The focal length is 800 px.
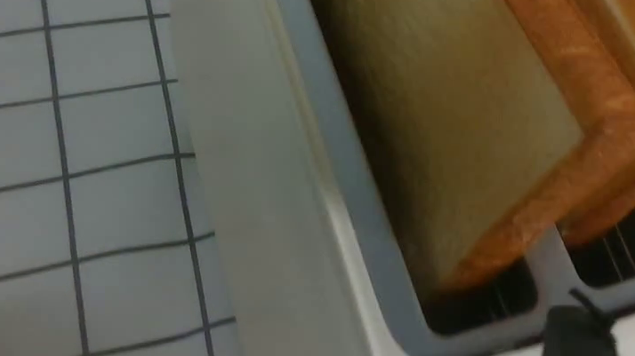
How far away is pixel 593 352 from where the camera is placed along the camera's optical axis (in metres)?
0.097

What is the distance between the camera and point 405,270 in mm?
176

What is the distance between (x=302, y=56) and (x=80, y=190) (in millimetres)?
185

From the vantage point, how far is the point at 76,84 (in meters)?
0.371

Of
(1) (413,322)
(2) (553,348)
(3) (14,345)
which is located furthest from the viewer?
(3) (14,345)

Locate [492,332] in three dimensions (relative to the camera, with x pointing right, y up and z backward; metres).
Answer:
(0.037, -0.033, -0.170)

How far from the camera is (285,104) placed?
0.628ft

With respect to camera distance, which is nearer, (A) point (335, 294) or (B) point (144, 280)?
(A) point (335, 294)

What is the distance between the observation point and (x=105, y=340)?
321mm

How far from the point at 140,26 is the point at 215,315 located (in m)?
0.149

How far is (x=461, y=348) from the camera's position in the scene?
0.168 metres

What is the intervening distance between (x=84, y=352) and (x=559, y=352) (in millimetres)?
253

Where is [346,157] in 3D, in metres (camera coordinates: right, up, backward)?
(0.007, 0.005, -0.184)

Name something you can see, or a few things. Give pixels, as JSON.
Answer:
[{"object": "slices", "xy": [446, 81]}, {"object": "bread machine", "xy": [250, 186]}]

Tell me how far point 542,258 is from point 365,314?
0.044 metres

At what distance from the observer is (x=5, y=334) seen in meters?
0.317

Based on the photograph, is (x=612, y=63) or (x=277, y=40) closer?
(x=612, y=63)

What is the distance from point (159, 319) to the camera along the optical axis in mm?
326
